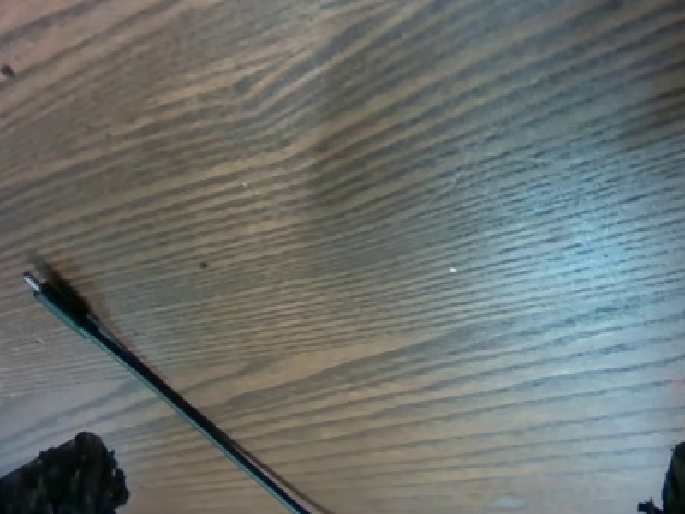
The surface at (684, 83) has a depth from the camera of 10.4 centimeters.
